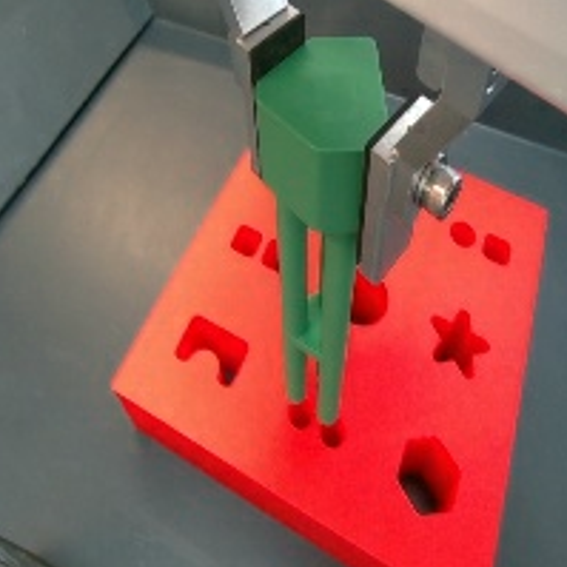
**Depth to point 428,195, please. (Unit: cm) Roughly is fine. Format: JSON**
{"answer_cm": 11}

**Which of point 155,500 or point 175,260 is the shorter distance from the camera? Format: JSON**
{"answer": "point 155,500"}

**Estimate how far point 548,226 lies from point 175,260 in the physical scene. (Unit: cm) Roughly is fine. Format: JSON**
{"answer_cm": 33}

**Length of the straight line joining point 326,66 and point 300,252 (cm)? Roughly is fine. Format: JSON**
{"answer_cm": 5}

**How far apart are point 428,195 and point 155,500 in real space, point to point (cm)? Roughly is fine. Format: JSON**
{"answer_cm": 25}

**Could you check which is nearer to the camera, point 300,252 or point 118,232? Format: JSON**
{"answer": "point 300,252"}

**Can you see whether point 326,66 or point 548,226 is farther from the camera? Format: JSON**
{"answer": "point 548,226"}

